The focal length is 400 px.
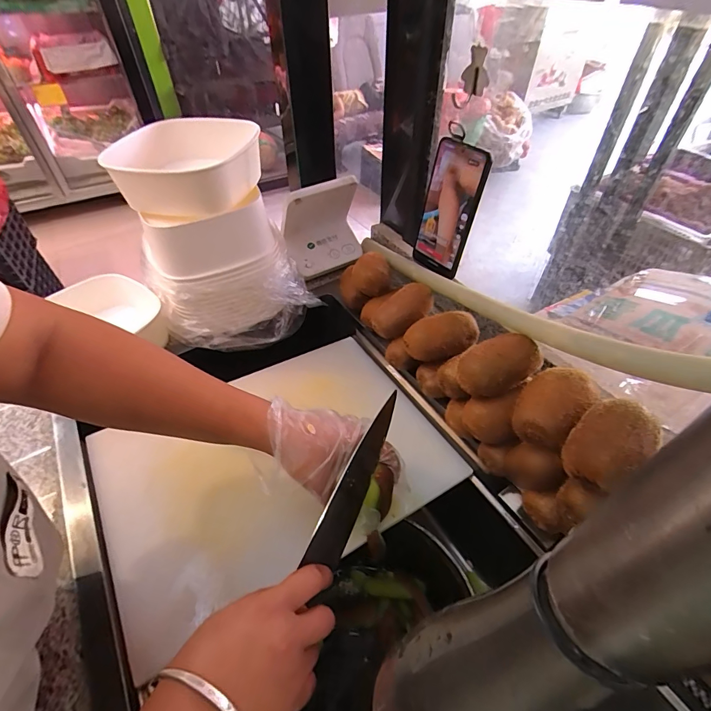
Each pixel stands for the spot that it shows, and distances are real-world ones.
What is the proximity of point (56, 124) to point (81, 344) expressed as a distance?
2624 millimetres

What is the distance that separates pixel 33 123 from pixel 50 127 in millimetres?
103

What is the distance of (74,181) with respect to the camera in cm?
209.3

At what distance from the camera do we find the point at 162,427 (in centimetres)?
34.2

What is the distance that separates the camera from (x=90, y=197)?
212.6 cm

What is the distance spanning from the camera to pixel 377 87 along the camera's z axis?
245.0 cm

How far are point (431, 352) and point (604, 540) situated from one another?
1.187 feet

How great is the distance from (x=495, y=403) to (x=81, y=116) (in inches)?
111.45

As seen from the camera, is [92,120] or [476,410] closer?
[476,410]

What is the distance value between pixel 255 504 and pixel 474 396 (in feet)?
0.83

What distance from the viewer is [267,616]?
0.860 ft

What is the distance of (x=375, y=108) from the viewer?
245.5 cm

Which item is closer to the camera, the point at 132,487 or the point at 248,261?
the point at 132,487

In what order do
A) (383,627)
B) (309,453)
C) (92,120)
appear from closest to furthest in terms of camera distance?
1. (309,453)
2. (383,627)
3. (92,120)

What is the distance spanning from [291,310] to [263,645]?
412 millimetres

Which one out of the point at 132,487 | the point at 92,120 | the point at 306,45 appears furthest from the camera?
the point at 92,120

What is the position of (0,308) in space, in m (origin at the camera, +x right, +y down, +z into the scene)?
(-0.241, -0.032, 0.270)

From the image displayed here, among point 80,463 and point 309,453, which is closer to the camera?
point 309,453

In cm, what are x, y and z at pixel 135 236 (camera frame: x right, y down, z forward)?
(-119.2, -64.4, 216.4)

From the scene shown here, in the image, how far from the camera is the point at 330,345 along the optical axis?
588mm

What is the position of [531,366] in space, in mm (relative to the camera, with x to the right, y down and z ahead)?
(157, 9, 356)

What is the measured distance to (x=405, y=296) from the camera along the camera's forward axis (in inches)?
19.14

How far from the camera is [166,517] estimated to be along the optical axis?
406mm
